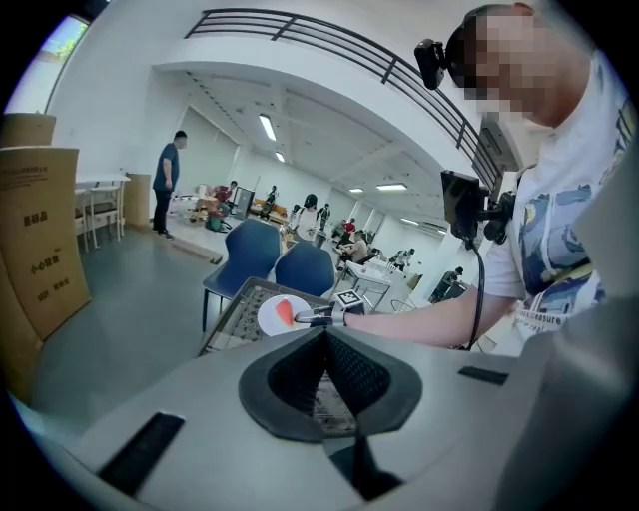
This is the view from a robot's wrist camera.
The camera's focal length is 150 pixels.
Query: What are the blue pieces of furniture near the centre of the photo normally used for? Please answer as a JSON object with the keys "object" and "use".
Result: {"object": "chair", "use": "sitting"}
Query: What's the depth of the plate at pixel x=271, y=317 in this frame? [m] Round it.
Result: Around 0.4 metres.
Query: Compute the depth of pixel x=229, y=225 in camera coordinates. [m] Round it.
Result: Around 3.7 metres.
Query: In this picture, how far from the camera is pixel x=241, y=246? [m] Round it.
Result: Around 1.1 metres.
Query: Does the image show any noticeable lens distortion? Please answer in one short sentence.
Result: Yes, the image has strong fisheye distortion, with curved lines and dark corners.
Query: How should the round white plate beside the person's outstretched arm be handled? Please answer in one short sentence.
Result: It should be held by its rim and kept level so that anything on it does not slide off.
